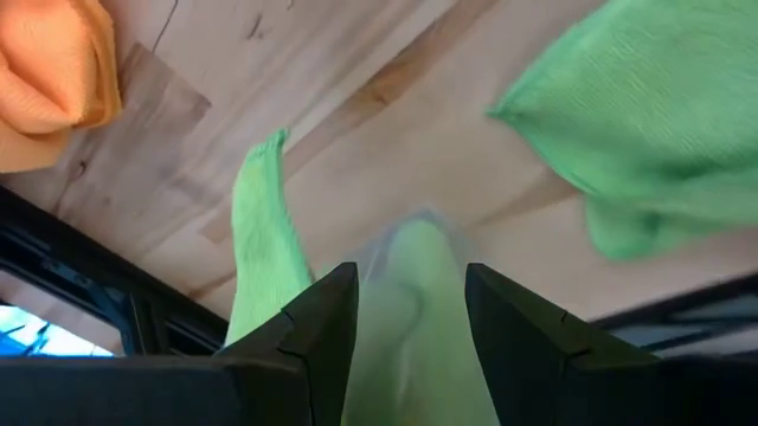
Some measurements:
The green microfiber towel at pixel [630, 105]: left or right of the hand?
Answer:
right
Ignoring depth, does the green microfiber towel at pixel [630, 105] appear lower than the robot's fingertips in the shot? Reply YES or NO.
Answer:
NO
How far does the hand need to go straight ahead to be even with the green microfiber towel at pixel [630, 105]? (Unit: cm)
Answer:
approx. 5 cm
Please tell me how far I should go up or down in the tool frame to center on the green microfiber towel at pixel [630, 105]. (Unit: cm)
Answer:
up by 5 cm
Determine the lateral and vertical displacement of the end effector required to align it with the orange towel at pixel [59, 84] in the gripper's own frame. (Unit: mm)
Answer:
left by 157 mm and up by 53 mm
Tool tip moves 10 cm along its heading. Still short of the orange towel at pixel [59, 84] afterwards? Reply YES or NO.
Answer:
NO
